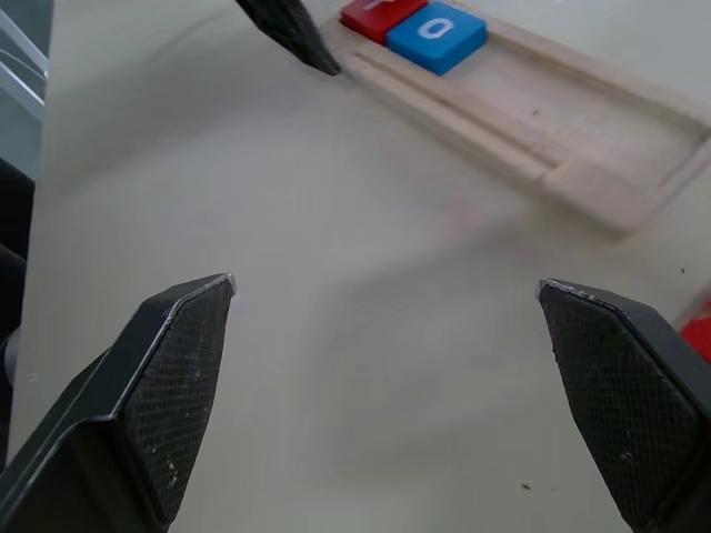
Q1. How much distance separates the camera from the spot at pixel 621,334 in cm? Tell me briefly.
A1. The camera is 7 cm from the spot at pixel 621,334.

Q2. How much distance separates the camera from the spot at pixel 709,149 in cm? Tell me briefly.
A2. The camera is 15 cm from the spot at pixel 709,149.

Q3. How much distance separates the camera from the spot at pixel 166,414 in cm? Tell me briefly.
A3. The camera is 7 cm from the spot at pixel 166,414.

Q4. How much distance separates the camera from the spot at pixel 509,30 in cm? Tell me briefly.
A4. The camera is 21 cm from the spot at pixel 509,30.

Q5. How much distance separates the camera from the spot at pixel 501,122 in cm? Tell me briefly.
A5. The camera is 18 cm from the spot at pixel 501,122.

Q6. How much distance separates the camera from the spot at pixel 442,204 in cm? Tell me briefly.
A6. The camera is 17 cm from the spot at pixel 442,204.

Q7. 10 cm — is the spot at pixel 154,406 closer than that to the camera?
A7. yes

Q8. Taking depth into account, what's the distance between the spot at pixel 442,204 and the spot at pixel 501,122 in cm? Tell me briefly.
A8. They're about 5 cm apart.

